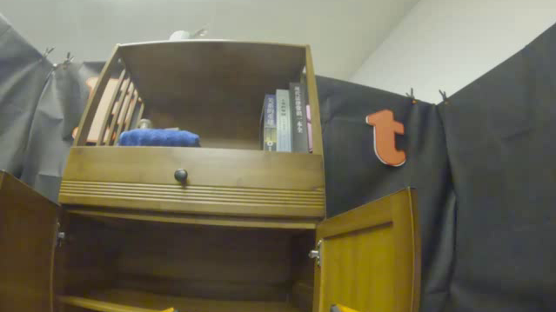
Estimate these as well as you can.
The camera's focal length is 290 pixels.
Input: Report the point-to-point distance between the wooden shoe cabinet at [194, 195] and the blue cloth at [159, 137]. Measure in centimetres. Roughly is fine.
Output: 18 centimeters or so.
Input: Report the point-to-point distance between the spot at [472, 116] and the spot at [354, 140]. Measure in centimetres. Roughly is fine.
Output: 64 centimeters or so.
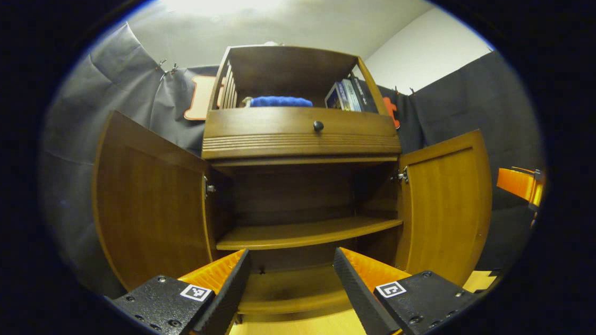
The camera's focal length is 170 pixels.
Input: Report the point-to-point distance between the spot at [264, 89] and the spot at [255, 56]. Measure in centimetres. Roughly is fine.
Output: 25 centimeters or so.
Input: Report the point-to-point distance between the spot at [377, 241] and the shoe cabinet at [301, 137]. Measure in centimetres. Roughly is fine.
Output: 53 centimeters or so.
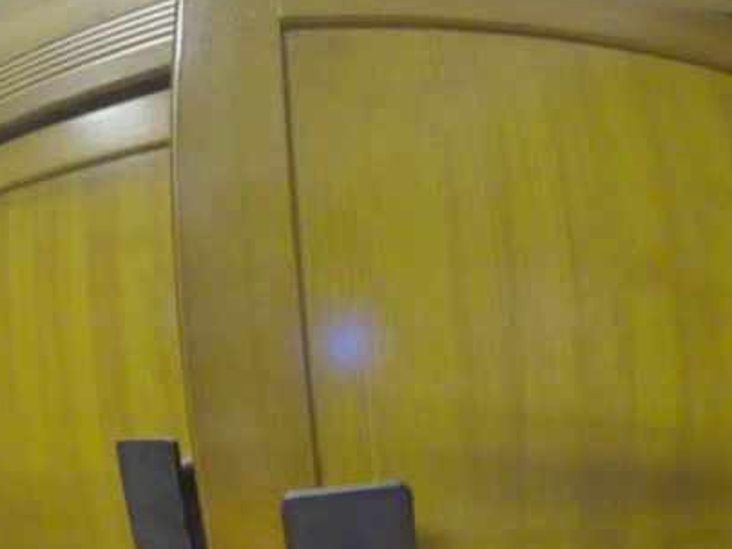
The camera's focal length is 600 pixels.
Input: Report the point-to-point distance between the spot at [428, 84] and the spot at [520, 247]. Measure in centimetres. Roughly is fine.
Output: 5 centimeters or so.
Input: Report the point-to-point distance between the spot at [531, 240] and the spot at [301, 66]. Measure in centimetres. Roughly is fine.
Output: 7 centimeters or so.
